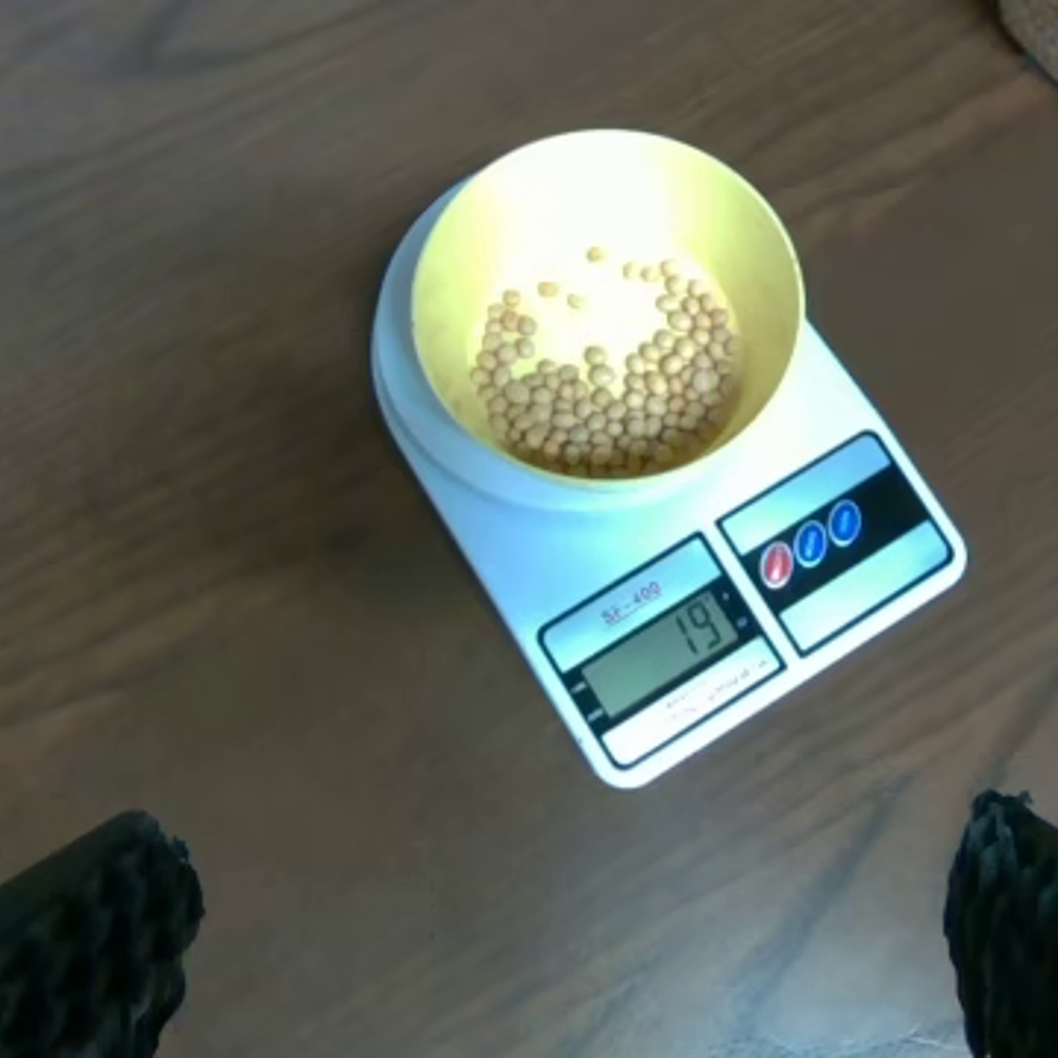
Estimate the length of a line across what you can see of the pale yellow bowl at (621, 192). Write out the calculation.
Real size: about 11.8 cm
Edge pixels: (438, 223), (775, 392)
Apparent size = sqrt((775 - 438)^2 + (392 - 223)^2) = 377 px
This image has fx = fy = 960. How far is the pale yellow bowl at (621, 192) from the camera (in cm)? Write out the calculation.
Depth = focal length * real size / apparent size = 960 * 11.8 / 377 = 30.0 cm
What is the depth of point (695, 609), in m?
0.326
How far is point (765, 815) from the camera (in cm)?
32.4
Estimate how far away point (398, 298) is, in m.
0.338
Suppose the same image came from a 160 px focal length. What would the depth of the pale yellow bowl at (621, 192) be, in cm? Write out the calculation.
Depth = focal length * real size / apparent size = 160 * 11.8 / 377 = 5.0 cm
